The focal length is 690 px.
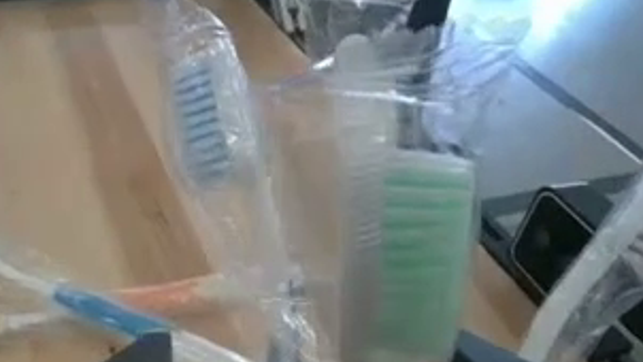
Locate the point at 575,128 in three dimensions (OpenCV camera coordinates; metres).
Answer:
(0.792, -0.160, 2.281)

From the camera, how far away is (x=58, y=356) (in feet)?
0.905

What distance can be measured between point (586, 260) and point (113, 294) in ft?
0.701

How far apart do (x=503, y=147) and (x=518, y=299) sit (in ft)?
6.043

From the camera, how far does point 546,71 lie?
8.490ft

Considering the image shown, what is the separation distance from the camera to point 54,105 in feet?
1.424

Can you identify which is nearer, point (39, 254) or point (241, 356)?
point (241, 356)

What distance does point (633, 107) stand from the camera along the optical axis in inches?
96.56

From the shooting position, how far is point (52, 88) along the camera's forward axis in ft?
1.481

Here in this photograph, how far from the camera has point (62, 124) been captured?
0.417 m

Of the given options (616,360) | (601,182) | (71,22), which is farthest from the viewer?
(601,182)

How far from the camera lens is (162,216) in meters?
0.358

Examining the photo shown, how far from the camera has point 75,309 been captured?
284mm

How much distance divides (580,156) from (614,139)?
0.559ft

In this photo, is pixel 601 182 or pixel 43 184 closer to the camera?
pixel 43 184

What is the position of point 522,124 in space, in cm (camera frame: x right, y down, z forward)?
(62.4, -17.4, 226.6)

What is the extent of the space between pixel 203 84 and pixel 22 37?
425 millimetres

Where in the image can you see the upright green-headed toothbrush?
(416, 262)
